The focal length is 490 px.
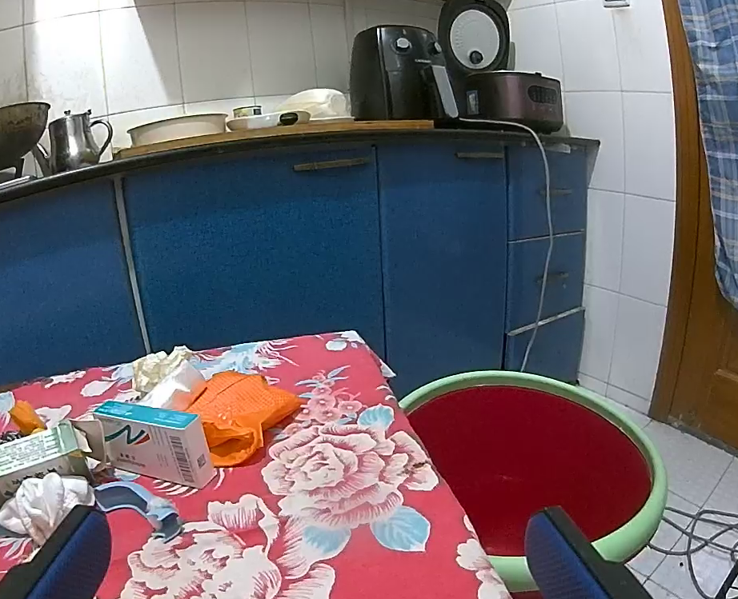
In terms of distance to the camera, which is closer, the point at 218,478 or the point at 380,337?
the point at 218,478

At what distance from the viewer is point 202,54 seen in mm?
1146

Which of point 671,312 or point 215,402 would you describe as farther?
point 671,312

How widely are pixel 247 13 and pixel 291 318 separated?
91.5 cm

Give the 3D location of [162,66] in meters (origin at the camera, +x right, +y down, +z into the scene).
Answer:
(-0.510, -0.622, 1.094)

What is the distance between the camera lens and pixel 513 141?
3.643 ft

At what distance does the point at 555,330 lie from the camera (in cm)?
136.7

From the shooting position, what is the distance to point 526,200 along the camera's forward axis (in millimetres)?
1187

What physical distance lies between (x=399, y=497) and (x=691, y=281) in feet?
3.995

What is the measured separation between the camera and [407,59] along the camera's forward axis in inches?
44.00

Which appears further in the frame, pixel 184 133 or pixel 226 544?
pixel 184 133

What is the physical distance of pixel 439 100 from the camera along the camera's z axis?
1.106 metres

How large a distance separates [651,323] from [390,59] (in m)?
1.006

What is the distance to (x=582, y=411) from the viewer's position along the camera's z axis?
429 mm

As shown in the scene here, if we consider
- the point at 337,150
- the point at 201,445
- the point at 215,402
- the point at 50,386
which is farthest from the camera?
the point at 337,150

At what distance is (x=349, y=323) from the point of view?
956mm

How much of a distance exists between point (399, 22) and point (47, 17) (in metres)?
1.062

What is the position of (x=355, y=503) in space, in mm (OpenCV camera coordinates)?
(-7, 122, 278)

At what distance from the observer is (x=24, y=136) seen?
28.13 inches

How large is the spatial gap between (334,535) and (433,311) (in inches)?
33.41

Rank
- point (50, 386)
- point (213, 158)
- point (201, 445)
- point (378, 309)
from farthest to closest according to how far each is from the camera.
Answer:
1. point (378, 309)
2. point (213, 158)
3. point (50, 386)
4. point (201, 445)

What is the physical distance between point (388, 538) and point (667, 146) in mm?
1307

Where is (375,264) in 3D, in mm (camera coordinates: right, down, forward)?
(12, -69, 961)
